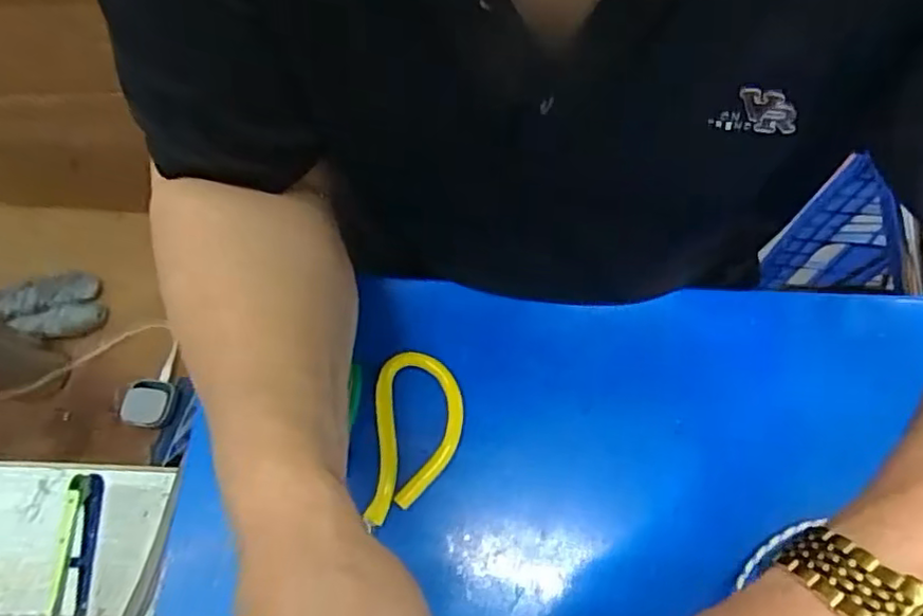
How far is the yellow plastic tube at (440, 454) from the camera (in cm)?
39.8
